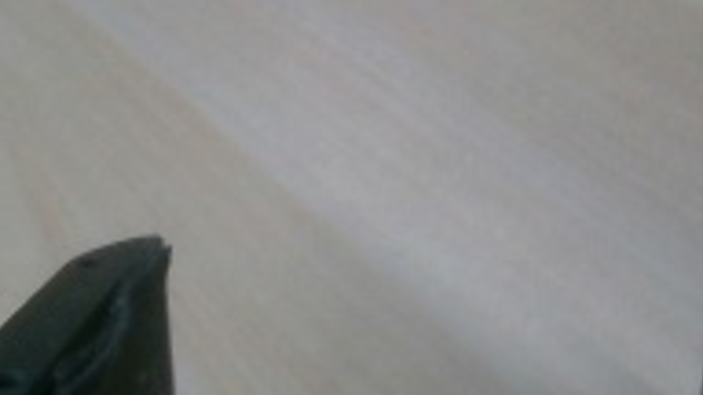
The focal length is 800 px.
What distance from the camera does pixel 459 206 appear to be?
14.8 centimetres

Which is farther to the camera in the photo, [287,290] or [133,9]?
[133,9]

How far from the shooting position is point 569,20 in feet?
0.532

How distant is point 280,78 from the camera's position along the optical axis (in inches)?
6.78

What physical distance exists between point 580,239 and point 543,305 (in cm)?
1.4

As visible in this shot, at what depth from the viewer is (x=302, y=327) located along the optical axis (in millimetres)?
143

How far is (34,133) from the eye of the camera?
181mm

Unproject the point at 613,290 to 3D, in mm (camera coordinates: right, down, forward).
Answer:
(44, 16, 133)

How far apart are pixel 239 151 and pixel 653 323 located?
0.284ft

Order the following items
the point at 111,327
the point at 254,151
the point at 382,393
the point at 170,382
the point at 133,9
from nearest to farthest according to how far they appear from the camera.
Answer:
the point at 111,327 < the point at 170,382 < the point at 382,393 < the point at 254,151 < the point at 133,9

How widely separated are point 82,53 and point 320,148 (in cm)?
6.8

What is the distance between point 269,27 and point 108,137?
0.141 ft

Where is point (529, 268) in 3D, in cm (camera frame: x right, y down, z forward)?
(3.1, 1.3, 13.9)

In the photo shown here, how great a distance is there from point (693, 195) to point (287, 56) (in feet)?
0.288

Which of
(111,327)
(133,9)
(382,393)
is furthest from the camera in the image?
(133,9)

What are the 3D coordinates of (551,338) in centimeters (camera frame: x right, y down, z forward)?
(3.3, 2.4, 13.2)

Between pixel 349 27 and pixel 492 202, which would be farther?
pixel 349 27

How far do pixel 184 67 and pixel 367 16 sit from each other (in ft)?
0.139

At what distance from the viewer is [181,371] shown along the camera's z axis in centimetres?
14.4

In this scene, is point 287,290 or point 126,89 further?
point 126,89

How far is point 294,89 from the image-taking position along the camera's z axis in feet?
0.558

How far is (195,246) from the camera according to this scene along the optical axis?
15.6cm

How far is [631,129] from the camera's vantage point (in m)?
0.147
